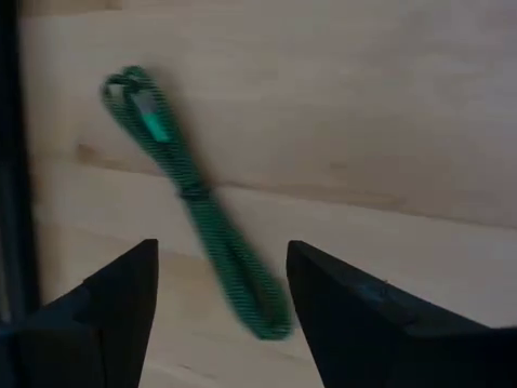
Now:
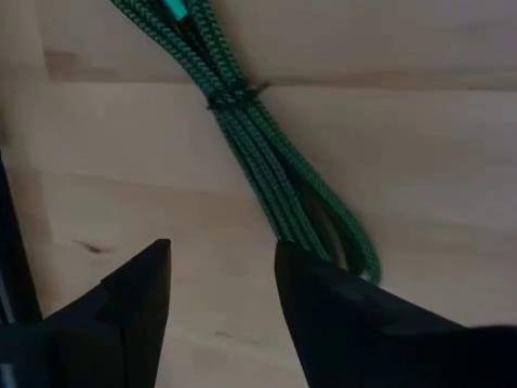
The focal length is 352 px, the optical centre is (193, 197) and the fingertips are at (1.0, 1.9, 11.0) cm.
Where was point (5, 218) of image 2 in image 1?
[28, 257]
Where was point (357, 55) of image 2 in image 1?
[274, 173]
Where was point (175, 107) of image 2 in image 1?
[158, 194]
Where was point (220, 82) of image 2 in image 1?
[186, 182]
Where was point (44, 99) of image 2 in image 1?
[71, 176]
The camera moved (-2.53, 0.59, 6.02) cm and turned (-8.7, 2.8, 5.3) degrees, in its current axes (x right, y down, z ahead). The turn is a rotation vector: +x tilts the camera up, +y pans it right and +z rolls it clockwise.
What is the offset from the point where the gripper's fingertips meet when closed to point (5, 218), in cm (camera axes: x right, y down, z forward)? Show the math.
Match in image 1: (28, 257)
Lens distortion: small, but there's too little parallax to triangulate reliably
Depth by eye: about 20.7 cm
Right of the camera: about -11.2 cm
Down from the camera: about 1.3 cm
From the fingertips = (right, down, depth) - fingertips = (-11.2, 1.3, 20.7) - (1.0, 1.9, 11.0) = (-12.2, -0.6, 9.7) cm
Between the fingers? no
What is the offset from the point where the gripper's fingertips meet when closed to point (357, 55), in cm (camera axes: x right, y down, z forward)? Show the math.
Match in image 1: (274, 173)
Lens distortion: small
With the camera's turn undone = (274, 173) rotated by (8.7, -2.8, -5.3) degrees = (253, 112)
Parallax in x = 253 - 357 = -104 px
Pixels from centre = 253 - 193 = 60 px
Depth = (focal length * move right - pixels from centre * move ahead) / parallax = (352 * (-2.53) - 60 * 6.02) / (-104) = (-890.56 - 361.2) / (-104) = -1251.76 / (-104) = 12.0 cm
Right of the camera = (x - centre x) * depth / focal length = (357 - 193) * 12.0 / 352 = 5.6 cm
Down from the camera = (y - centre y) * depth / focal length = (55 - 197) * 12.0 / 352 = -4.8 cm
From the fingertips = (right, down, depth) - fingertips = (5.6, -4.8, 12.0) - (1.0, 1.9, 11.0) = (4.6, -6.7, 1.0) cm
Between the fingers? no
